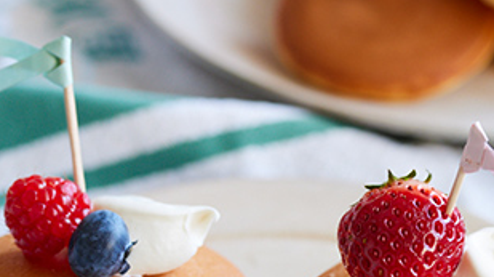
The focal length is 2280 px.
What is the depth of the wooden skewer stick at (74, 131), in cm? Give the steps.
Opposite edges: (67, 85), (80, 190)
True size ≈ 2.7 cm
Size in the image = √((80 - 67)² + (190 - 85)²) = 106 px
Distance = focal length × true size / size in the image = 2280 × 2.7 / 106 = 58.1 cm
